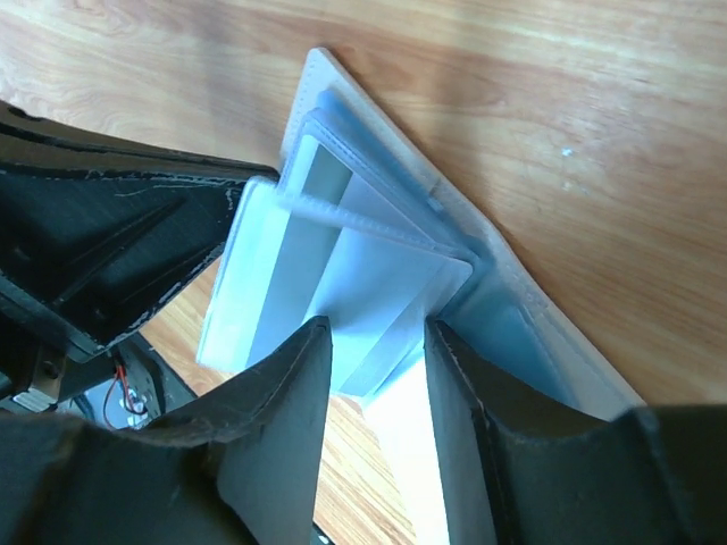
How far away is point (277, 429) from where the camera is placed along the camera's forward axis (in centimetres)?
7.7

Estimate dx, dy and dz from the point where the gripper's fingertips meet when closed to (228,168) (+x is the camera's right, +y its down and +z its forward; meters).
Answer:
(-0.045, -0.052, 0.015)

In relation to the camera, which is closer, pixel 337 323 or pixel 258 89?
pixel 337 323

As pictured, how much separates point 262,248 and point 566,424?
10.2cm

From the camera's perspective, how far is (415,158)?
13.4 centimetres

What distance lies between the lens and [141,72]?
243 mm

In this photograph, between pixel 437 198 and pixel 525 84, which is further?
pixel 437 198

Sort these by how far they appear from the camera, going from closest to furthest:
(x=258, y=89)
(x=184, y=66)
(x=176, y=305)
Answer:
(x=258, y=89) < (x=184, y=66) < (x=176, y=305)

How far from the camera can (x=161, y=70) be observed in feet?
0.743

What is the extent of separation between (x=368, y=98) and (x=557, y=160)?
5.9cm

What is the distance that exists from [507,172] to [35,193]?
5.07 inches

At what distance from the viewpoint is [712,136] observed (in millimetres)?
84

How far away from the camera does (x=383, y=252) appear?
136mm

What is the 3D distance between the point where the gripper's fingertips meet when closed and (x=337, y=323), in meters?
0.010

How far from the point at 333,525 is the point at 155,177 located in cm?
21.7

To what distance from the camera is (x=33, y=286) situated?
0.469 feet

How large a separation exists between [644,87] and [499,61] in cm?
3.2

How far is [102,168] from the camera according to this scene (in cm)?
14.1

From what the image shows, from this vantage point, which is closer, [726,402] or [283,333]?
[726,402]

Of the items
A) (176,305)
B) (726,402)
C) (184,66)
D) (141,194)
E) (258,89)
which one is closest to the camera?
(726,402)

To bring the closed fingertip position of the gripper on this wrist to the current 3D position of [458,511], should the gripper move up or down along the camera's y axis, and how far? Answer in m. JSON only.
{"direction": "down", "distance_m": 0.032}

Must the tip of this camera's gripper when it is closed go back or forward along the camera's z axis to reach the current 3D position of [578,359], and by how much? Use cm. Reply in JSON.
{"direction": "back", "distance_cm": 3.1}

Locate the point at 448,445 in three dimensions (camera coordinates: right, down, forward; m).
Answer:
(0.020, 0.041, 0.113)

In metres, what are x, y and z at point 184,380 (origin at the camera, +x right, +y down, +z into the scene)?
(-0.138, 0.084, 0.381)

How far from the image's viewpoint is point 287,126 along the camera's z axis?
17.2 cm

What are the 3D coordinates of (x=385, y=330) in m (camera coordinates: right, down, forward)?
(0.007, 0.018, 0.152)

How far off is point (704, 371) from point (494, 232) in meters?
0.056
